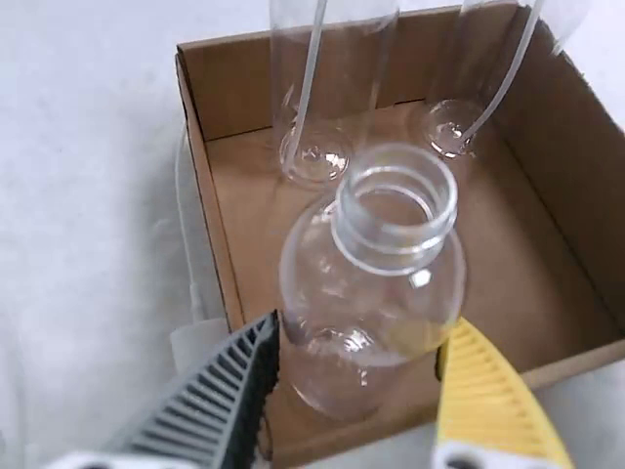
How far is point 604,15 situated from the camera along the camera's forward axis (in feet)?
0.919

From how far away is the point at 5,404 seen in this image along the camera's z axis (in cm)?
17.5

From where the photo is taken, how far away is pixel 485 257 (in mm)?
212

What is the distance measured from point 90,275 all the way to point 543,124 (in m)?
0.226

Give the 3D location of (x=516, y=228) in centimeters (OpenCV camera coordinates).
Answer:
(10.1, -0.4, 22.0)

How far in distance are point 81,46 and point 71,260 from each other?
140 mm

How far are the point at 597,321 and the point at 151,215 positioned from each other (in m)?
0.215

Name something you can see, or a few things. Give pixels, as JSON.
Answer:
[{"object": "open-necked bottle", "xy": [391, 225]}]

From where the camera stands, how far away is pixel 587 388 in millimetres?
185

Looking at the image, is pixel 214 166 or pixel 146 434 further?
pixel 214 166

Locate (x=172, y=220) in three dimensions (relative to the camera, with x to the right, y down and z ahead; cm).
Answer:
(-6.9, -0.8, 21.9)

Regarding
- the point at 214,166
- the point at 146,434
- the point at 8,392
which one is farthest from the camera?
the point at 214,166

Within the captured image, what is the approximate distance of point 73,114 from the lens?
24.0 cm

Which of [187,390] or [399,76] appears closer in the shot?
[187,390]

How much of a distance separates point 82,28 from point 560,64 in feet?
0.872

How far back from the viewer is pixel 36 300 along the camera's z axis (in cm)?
19.4

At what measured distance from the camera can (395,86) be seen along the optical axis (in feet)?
0.776

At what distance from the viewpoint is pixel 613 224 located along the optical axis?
0.188 meters
